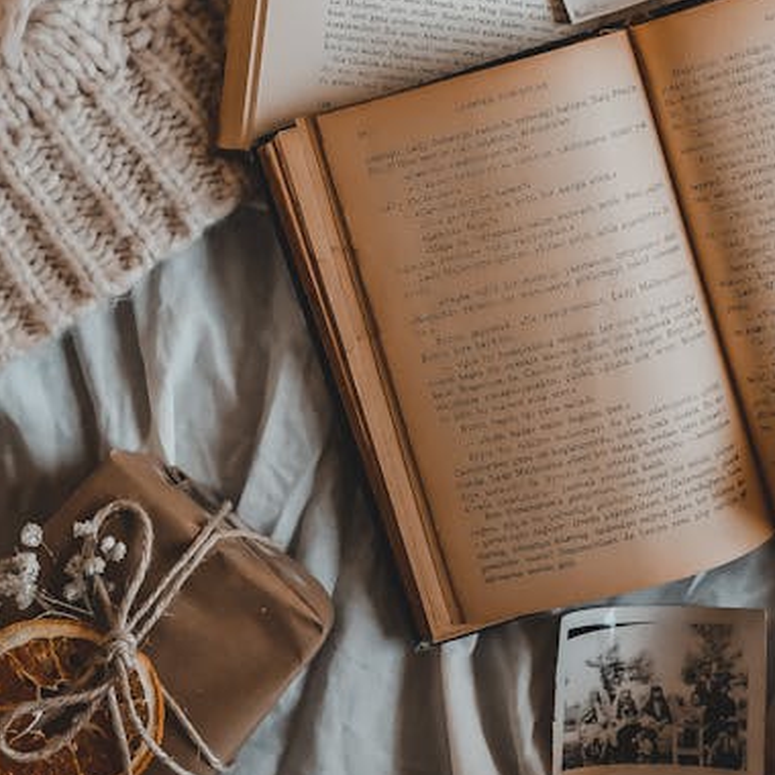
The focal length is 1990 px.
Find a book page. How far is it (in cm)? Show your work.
Pixel: (547, 333)
Endpoints: (470, 80), (625, 590)
Size in the image = sqrt((625 - 470)^2 + (590 - 80)^2) = 533 px
Physical size ≈ 18.6 cm
Depth = focal length * physical size / size in the image = 1990 * 18.6 / 533 = 69.4 cm
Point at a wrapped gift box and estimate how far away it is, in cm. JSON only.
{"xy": [184, 651], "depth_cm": 65.8}
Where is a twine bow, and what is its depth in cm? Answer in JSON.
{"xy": [123, 651], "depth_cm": 63.7}
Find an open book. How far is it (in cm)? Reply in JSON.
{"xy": [674, 270], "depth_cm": 70.5}
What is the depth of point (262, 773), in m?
0.709
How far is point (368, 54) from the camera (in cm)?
70.1
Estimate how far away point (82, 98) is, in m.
0.693
